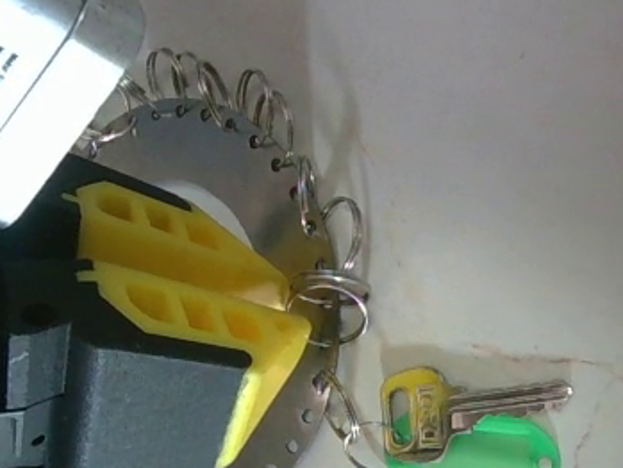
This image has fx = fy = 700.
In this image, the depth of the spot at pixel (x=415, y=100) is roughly 19.1 cm.
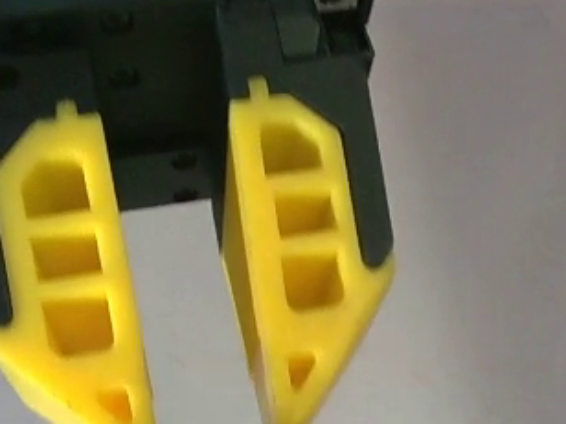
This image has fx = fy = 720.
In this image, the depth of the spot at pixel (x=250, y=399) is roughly 34.3 cm.
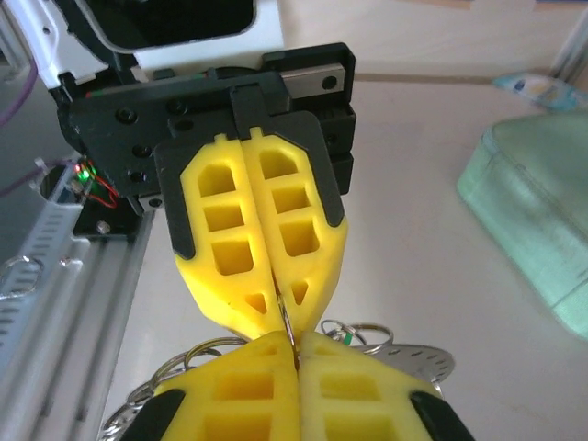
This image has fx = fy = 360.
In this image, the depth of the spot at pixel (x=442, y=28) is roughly 64.4 cm.
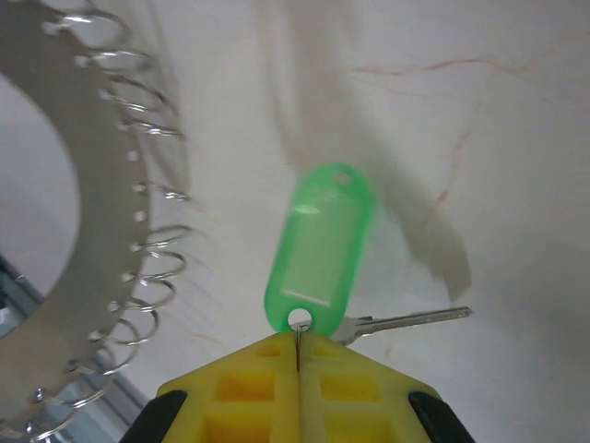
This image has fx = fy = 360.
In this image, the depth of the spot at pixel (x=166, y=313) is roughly 18.8 cm.
